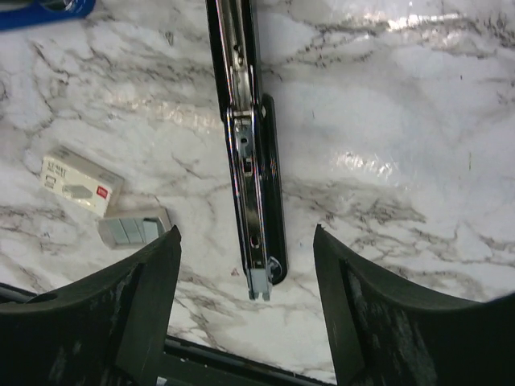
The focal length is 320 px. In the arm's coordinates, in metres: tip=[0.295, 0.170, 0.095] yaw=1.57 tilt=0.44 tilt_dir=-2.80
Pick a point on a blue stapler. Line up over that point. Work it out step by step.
Blue stapler: at (18, 14)
Spot straight below the gripper: (263, 187)
Error right in the image: about -0.149 m
Error up in the image: about 0.100 m
Image right, in the arm's axes = (cos(yaw), sin(yaw)) = (cos(1.57), sin(1.57)) = (0.001, 1.000)
Image up, in the arm's axes = (-sin(yaw), cos(yaw)) = (-1.000, 0.001)
Move = error right * image right + error up * image up = -0.149 * (0.001, 1.000) + 0.100 * (-1.000, 0.001) = (-0.100, -0.149) m
Goal = tip + move = (0.295, 0.170) + (-0.100, -0.149) = (0.195, 0.021) m
Distance to move = sqrt((-0.100)^2 + (-0.149)^2) = 0.179 m
Lined up before moving (within 0.02 m)? 0.179 >= 0.02, so no
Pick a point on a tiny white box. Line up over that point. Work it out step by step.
Tiny white box: at (70, 176)
Spot straight below the gripper: (263, 187)
Error right in the image: about -0.143 m
Error up in the image: about -0.003 m
Image right, in the arm's axes = (cos(yaw), sin(yaw)) = (cos(1.57), sin(1.57)) = (0.001, 1.000)
Image up, in the arm's axes = (-sin(yaw), cos(yaw)) = (-1.000, 0.001)
Move = error right * image right + error up * image up = -0.143 * (0.001, 1.000) + (-0.003) * (-1.000, 0.001) = (0.003, -0.143) m
Goal = tip + move = (0.295, 0.170) + (0.003, -0.143) = (0.298, 0.027) m
Distance to move = sqrt(0.003^2 + (-0.143)^2) = 0.143 m
Lined up before moving (within 0.02 m)? 0.143 >= 0.02, so no
